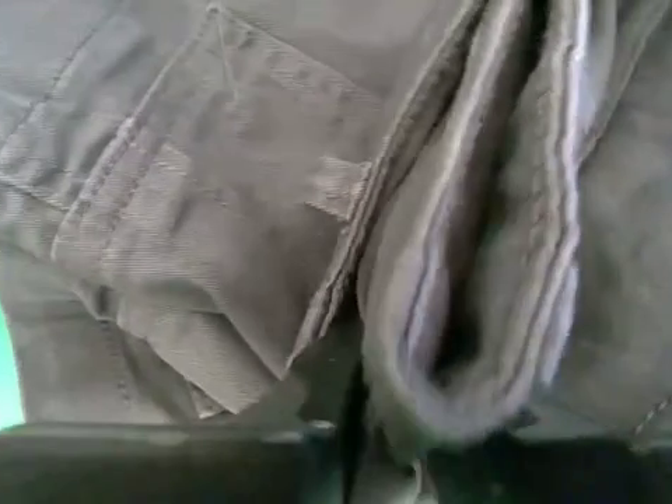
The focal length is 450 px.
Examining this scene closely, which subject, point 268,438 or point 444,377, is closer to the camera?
point 268,438

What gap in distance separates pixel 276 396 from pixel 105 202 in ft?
0.242

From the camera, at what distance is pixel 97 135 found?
11.7cm

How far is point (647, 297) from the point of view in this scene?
12.9cm

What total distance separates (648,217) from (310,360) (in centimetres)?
11.5

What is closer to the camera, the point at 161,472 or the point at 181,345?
the point at 161,472

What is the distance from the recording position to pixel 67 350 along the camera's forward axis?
0.409ft

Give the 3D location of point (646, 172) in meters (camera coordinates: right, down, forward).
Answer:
(0.094, -0.024, 0.137)

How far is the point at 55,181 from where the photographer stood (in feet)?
0.369

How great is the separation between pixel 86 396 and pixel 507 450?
0.114 m

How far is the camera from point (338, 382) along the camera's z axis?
0.229ft

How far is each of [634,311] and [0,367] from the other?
0.182 meters

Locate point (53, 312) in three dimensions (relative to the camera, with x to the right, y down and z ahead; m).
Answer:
(-0.079, 0.017, 0.124)

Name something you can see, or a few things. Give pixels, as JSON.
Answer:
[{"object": "garment", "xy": [466, 282]}]

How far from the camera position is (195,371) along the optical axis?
11.2cm

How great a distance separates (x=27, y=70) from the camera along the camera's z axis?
121 millimetres

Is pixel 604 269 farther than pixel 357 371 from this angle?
Yes

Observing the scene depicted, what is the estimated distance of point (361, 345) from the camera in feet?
0.272
